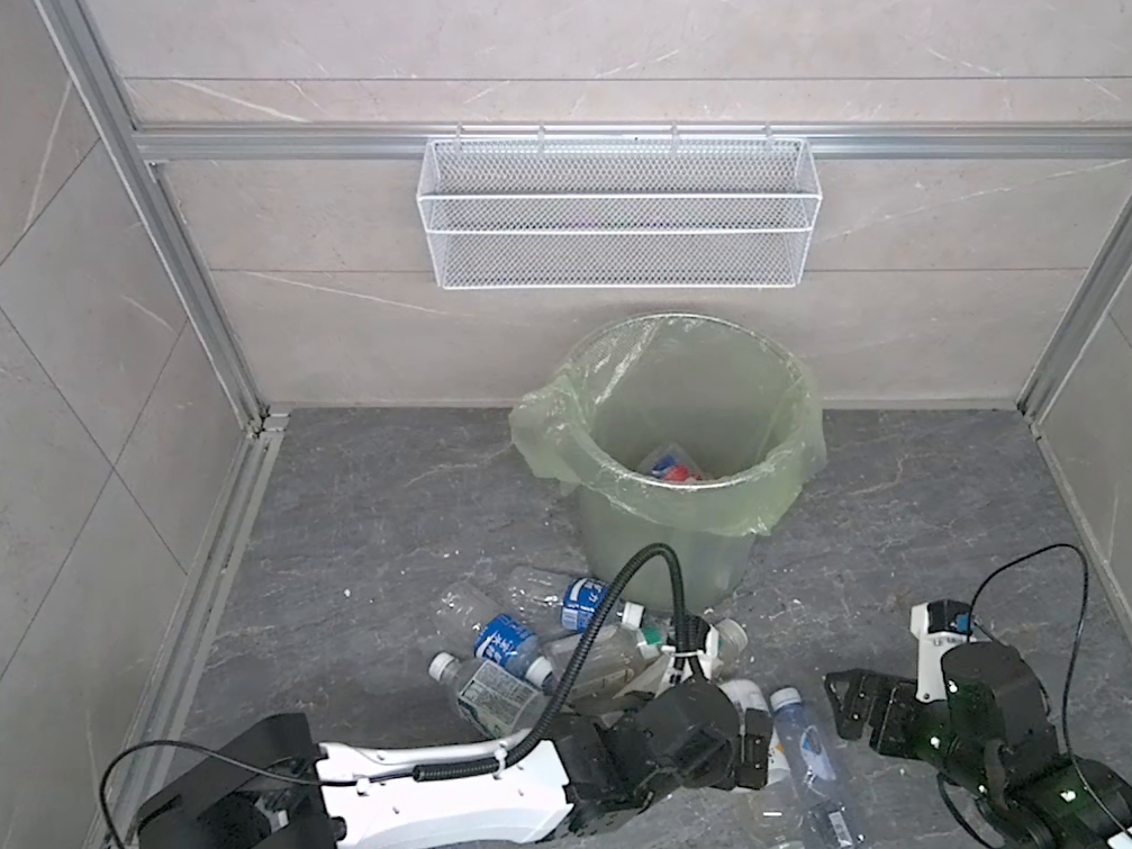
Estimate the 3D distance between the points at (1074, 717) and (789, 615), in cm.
33.1
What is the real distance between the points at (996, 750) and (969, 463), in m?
0.642
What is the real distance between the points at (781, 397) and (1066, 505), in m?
0.570
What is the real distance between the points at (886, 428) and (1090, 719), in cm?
46.6
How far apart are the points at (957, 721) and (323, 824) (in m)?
0.479
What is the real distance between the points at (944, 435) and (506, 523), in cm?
65.3
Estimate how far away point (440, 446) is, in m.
1.185
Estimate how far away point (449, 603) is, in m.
0.958
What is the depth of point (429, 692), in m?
0.934
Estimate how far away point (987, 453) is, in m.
1.188
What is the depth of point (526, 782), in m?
0.546
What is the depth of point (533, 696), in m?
0.877
